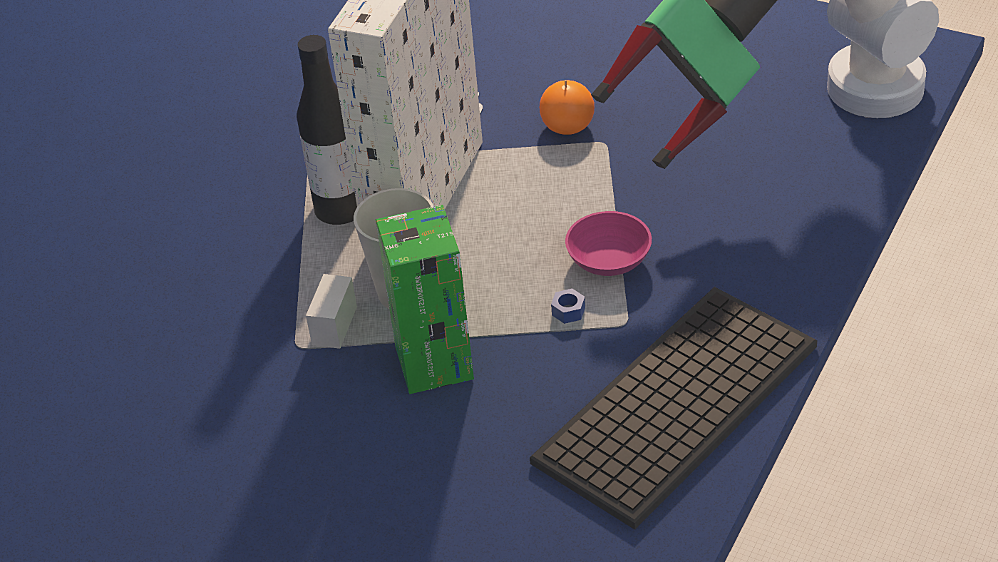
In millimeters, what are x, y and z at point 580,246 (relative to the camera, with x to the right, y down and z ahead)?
(89, -38, 1917)

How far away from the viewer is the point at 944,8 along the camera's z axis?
3.651 meters

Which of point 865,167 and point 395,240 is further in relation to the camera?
point 865,167

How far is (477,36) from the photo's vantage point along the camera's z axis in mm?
2233

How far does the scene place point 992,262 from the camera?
121.99 inches

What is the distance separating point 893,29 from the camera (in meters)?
1.970

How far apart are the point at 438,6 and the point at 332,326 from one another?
0.354 meters

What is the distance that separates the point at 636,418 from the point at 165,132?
2.458 ft

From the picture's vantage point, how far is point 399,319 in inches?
67.49

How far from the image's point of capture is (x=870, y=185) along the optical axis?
197.6 centimetres

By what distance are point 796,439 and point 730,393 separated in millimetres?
1132

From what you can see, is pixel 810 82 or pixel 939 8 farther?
pixel 939 8

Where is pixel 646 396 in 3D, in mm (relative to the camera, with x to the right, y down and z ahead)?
(147, 115, 1744)

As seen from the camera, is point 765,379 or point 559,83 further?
point 559,83

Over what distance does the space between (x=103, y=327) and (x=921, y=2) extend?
977 millimetres

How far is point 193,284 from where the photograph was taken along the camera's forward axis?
6.344 ft

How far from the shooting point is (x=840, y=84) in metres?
2.057
